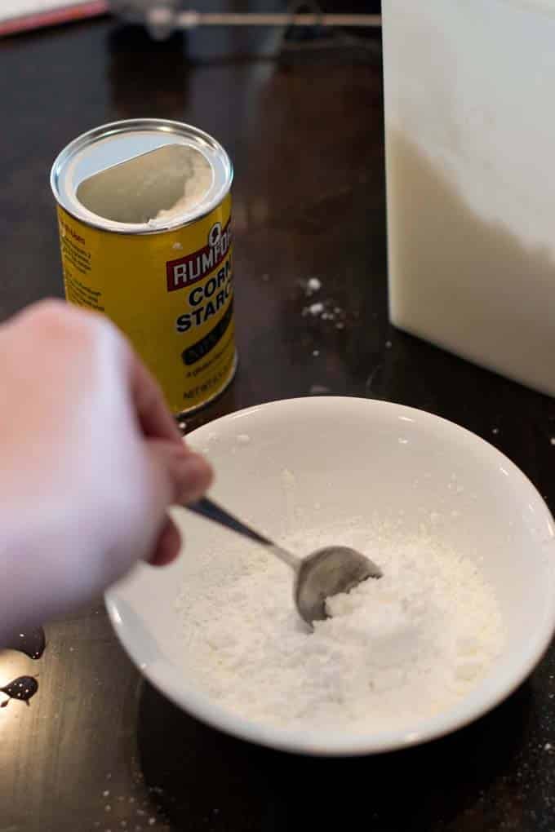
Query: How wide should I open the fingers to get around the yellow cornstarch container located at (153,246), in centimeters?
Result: 6.5
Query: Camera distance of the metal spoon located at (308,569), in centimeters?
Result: 54.5
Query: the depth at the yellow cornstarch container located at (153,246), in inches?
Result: 22.6
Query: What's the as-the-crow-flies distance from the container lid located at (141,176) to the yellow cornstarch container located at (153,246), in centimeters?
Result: 4.7
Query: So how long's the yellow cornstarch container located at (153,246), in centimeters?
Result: 11.1
